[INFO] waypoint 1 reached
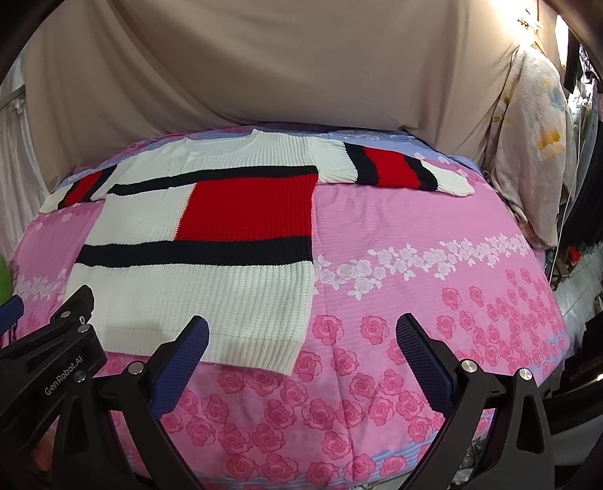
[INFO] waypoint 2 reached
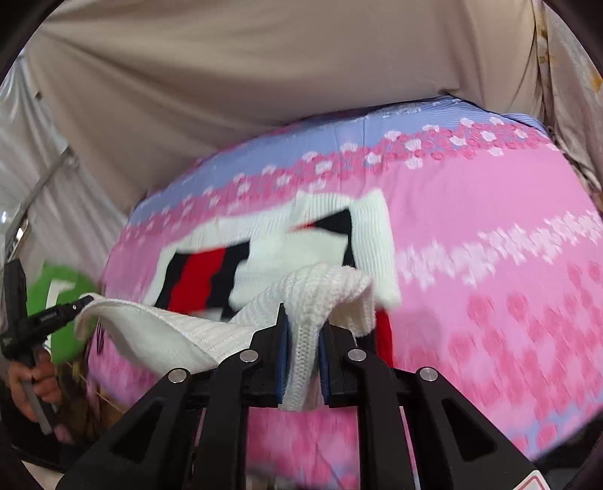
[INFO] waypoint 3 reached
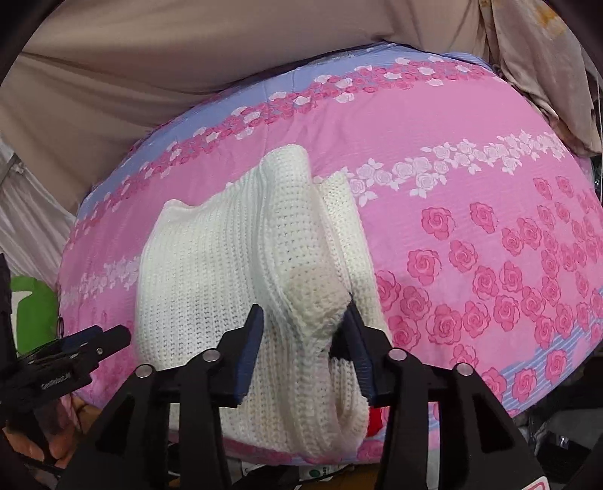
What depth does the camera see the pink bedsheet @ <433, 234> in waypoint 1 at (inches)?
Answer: Roughly 14.8 inches.
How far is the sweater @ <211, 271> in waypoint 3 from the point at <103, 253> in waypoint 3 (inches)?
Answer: Roughly 16.6 inches.
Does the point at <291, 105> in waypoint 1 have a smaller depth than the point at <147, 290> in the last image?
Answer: Nope.
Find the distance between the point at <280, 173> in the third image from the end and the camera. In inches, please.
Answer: Roughly 17.0 inches.
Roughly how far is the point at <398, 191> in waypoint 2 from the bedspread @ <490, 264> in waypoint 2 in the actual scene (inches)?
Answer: Roughly 7.4 inches.
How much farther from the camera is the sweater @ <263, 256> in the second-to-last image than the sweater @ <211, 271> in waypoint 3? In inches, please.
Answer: 7.0 inches.
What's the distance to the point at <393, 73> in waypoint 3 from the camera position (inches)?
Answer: Roughly 13.5 inches.
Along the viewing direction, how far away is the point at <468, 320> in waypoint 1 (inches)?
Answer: Roughly 10.7 inches.
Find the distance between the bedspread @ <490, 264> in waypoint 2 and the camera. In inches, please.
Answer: Roughly 9.1 inches.
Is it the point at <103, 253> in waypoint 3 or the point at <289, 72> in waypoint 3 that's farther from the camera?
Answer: The point at <289, 72> in waypoint 3.
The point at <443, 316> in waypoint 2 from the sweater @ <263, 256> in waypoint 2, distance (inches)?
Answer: Roughly 10.5 inches.
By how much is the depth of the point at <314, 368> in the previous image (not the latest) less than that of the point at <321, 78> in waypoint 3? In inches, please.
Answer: 11.8 inches.
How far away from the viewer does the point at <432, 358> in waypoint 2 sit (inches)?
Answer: Roughly 8.2 inches.
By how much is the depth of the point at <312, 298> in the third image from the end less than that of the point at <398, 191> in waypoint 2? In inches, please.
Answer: 2.5 inches.
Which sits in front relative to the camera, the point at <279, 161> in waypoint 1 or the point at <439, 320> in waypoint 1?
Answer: The point at <439, 320> in waypoint 1.
